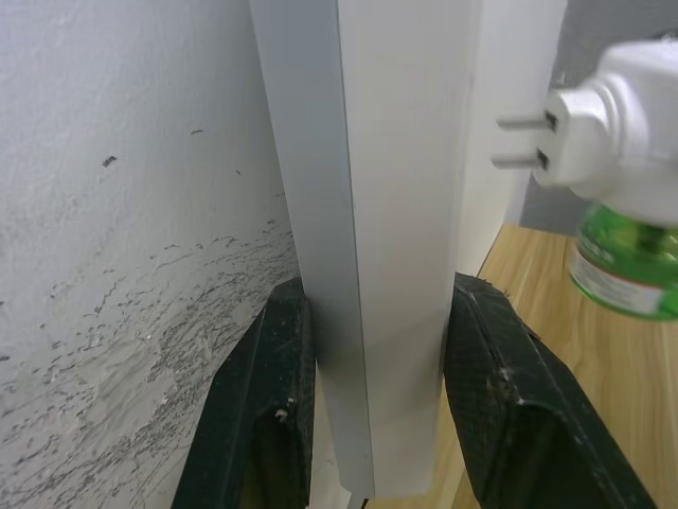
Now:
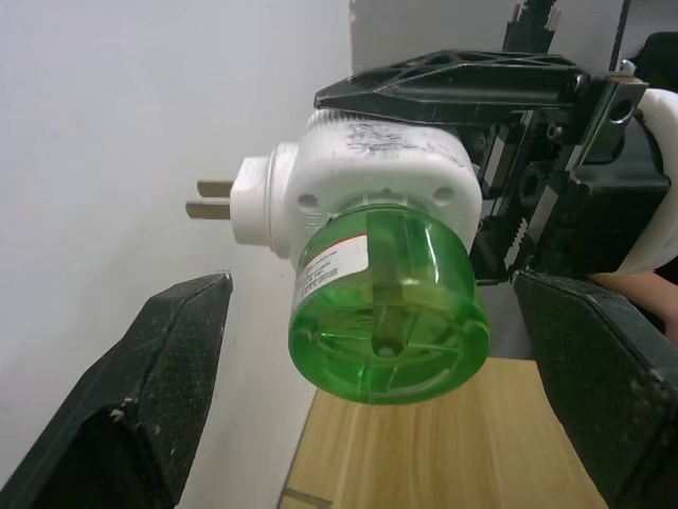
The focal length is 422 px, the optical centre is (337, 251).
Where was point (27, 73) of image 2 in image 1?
out of view
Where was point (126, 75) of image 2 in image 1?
out of view
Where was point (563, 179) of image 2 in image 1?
out of view
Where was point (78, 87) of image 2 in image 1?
out of view
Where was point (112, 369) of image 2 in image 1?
on the gripper
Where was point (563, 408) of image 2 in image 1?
on the gripper
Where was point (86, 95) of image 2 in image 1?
out of view
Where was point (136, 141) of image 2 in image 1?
out of view
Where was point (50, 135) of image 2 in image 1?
out of view
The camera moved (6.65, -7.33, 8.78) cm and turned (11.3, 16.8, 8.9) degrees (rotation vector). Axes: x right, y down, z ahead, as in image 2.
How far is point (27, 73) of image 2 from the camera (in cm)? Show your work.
Same point in image 1: out of view, so can't triangulate
Estimated depth ≈ 13.5 cm
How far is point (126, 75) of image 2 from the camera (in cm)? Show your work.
Same point in image 1: out of view, so can't triangulate
Estimated depth ≈ 17.9 cm
